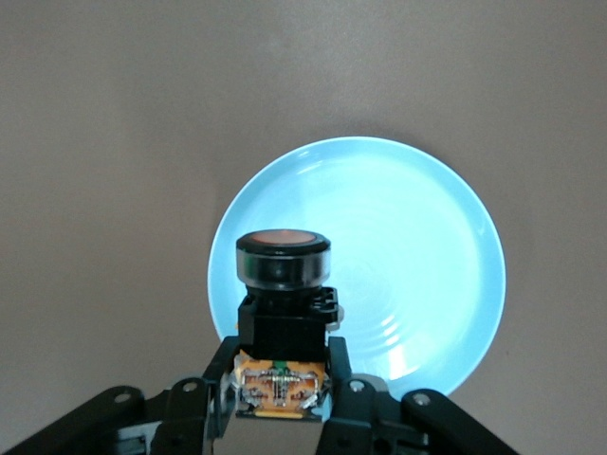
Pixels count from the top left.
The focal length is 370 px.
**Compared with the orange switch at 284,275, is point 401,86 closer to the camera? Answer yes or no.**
No.

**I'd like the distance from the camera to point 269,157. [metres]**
Roughly 0.243 m.

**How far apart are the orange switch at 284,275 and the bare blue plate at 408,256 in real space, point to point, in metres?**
~0.136 m

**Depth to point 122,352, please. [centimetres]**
That's 26.7 cm.

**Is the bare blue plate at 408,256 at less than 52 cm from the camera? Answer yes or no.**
Yes.

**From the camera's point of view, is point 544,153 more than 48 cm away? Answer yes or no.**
No.

